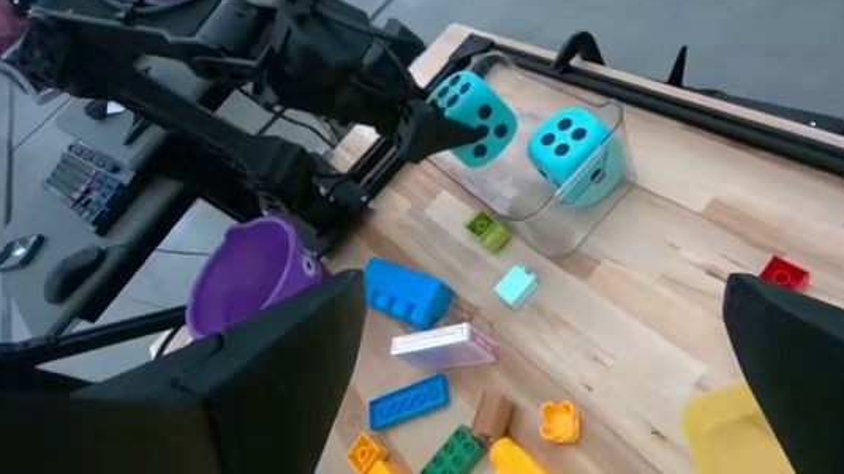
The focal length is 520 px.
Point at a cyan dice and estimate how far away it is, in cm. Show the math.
Position in the image: (574, 147)
Edge pixels: (549, 118), (608, 193)
Apparent size = sqrt((608 - 549)^2 + (193 - 118)^2) = 95 px
True size: about 10.7 cm
Distance from the camera = focal length * true size / apparent size = 520 * 10.7 / 95 = 58.6 cm
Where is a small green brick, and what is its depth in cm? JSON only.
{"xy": [455, 460], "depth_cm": 49.2}
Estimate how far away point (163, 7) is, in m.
0.474
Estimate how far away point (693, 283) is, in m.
0.504
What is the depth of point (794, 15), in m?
1.734
